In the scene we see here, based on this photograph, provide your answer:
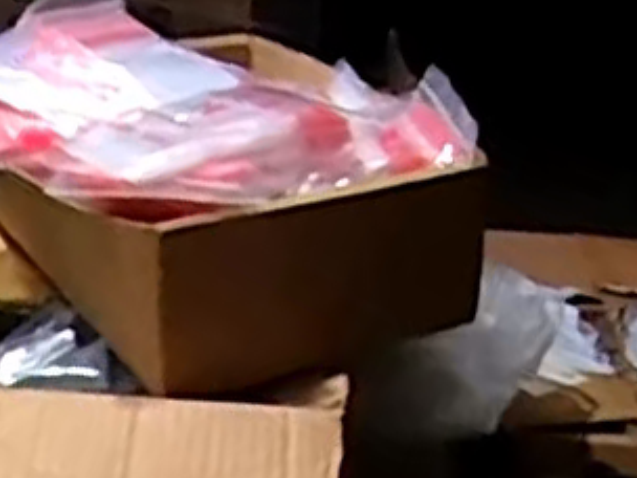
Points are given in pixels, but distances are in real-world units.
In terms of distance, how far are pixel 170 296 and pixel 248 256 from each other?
0.150ft

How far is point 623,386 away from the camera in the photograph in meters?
1.320

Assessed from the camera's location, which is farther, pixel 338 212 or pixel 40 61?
pixel 40 61

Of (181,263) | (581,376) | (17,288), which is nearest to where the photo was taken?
(181,263)

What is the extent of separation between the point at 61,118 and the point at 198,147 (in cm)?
11.9

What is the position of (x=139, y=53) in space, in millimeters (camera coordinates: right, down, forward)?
(-106, -110, 776)

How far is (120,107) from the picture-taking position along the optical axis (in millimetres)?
735

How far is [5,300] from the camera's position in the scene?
794 mm

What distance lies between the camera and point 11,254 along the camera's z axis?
0.829 metres

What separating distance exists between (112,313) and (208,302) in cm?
5.6

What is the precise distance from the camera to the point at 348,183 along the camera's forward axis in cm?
69.9

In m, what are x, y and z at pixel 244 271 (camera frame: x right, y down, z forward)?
(-0.038, 0.017, 0.680)

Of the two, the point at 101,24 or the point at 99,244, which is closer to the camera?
the point at 99,244

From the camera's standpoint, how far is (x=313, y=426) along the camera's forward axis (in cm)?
67.1

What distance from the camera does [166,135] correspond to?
26.51 inches

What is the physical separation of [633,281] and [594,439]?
0.506 metres

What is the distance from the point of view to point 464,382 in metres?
1.005

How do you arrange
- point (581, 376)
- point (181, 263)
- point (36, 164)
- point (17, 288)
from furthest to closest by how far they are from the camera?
1. point (581, 376)
2. point (17, 288)
3. point (36, 164)
4. point (181, 263)

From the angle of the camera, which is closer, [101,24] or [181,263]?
[181,263]

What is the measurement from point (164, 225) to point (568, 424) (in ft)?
2.205

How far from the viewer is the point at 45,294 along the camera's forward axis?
79.6 cm

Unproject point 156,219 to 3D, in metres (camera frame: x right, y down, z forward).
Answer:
(-0.080, -0.010, 0.650)

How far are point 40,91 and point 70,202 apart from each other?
0.420 ft
